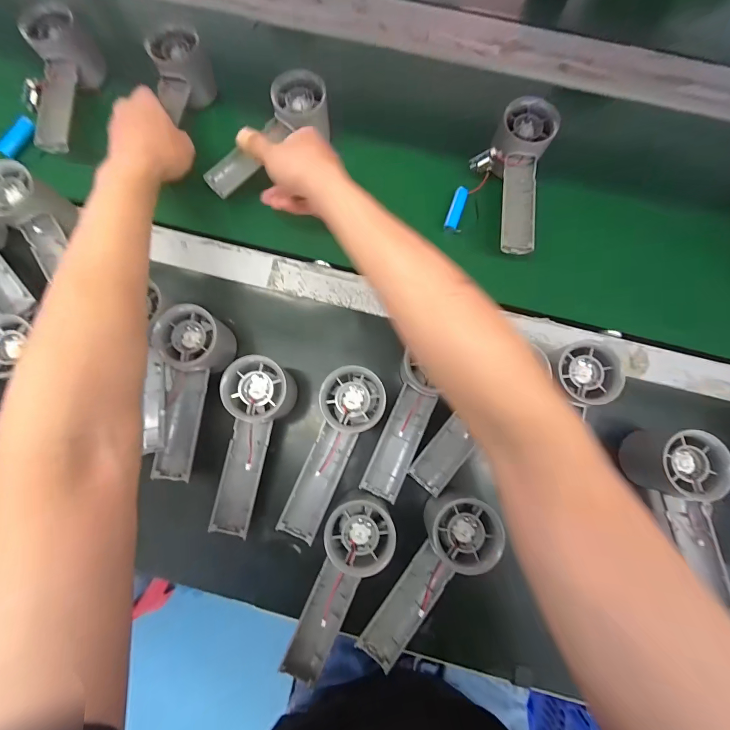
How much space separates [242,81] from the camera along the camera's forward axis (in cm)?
42.1

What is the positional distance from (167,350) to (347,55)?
0.428 m

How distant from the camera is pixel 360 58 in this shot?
16.60 inches

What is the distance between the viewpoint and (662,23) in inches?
26.10

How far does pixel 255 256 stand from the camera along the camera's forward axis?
0.370 meters

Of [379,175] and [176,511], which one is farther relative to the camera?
[379,175]

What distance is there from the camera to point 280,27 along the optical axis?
0.421 meters

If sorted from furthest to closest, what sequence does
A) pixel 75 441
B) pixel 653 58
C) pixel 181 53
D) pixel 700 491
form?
pixel 653 58 → pixel 181 53 → pixel 700 491 → pixel 75 441

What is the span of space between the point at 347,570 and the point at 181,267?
1.130ft

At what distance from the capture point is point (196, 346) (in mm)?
306

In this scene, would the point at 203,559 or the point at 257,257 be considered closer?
the point at 203,559

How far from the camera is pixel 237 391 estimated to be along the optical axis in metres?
0.301

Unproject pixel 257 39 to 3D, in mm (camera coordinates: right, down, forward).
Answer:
(-136, -412, 420)

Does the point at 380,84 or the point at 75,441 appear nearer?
the point at 75,441

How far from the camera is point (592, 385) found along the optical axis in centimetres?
29.8

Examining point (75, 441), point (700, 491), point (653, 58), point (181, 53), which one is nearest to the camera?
point (75, 441)

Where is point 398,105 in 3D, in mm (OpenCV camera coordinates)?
(44, -341, 435)

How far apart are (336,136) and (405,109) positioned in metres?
0.097

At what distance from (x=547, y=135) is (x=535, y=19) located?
309mm

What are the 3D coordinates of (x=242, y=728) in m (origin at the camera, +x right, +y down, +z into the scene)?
(-0.141, 0.417, 0.381)

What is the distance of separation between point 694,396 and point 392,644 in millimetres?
384

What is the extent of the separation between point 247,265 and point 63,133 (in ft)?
0.815

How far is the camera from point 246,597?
0.311 meters
